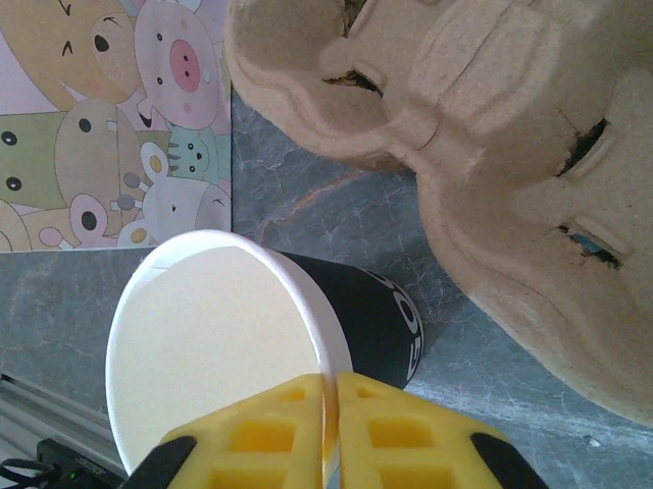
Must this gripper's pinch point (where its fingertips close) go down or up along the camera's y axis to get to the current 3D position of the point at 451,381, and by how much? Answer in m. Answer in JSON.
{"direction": "down", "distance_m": 0.030}

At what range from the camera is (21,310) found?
0.447 metres

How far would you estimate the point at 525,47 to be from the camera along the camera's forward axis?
0.336ft

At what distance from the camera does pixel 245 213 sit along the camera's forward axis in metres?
0.253

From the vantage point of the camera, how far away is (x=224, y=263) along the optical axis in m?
0.133

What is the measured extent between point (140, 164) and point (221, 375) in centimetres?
12.2

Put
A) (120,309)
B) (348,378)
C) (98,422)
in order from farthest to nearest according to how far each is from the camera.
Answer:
(98,422), (120,309), (348,378)

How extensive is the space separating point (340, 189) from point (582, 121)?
0.118 m

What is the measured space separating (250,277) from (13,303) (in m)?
0.475

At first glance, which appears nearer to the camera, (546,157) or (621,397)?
(621,397)

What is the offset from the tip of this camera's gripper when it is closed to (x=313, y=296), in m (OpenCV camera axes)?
(-0.005, -0.021, 0.009)

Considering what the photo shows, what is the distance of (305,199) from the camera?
0.227m

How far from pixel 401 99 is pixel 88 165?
0.143 meters

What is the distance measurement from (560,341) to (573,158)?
0.218 feet

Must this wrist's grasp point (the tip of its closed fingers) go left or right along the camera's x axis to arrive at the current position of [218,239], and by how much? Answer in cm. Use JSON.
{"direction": "left", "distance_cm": 3.2}

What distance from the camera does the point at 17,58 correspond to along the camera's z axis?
158mm

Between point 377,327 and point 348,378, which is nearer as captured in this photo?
point 348,378

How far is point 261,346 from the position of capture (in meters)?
0.139

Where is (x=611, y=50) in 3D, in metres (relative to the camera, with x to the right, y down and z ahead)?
(0.078, -0.053, 0.110)

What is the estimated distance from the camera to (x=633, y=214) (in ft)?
0.407

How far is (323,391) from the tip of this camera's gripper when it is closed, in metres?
0.007

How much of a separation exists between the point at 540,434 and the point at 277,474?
0.151 meters

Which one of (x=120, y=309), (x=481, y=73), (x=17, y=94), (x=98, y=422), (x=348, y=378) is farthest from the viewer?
(x=98, y=422)

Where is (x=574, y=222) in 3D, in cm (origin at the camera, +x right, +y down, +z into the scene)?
(8.1, -0.6, 13.1)

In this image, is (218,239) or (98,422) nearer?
(218,239)

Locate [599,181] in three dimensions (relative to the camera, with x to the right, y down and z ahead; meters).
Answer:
(0.087, -0.019, 0.129)

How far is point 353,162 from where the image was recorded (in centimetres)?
13.7
